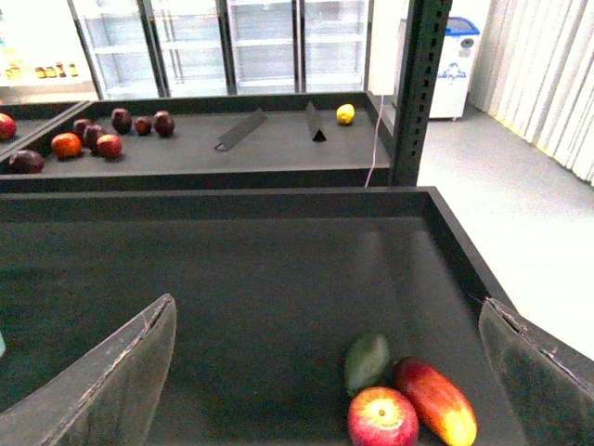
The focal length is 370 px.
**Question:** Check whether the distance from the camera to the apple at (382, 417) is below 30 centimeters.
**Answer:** no

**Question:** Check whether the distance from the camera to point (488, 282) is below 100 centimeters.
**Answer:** yes

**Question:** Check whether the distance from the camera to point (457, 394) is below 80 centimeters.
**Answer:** yes

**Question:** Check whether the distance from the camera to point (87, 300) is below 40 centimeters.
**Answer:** no

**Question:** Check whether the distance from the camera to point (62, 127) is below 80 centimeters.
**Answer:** no

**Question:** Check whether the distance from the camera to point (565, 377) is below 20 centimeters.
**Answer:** yes

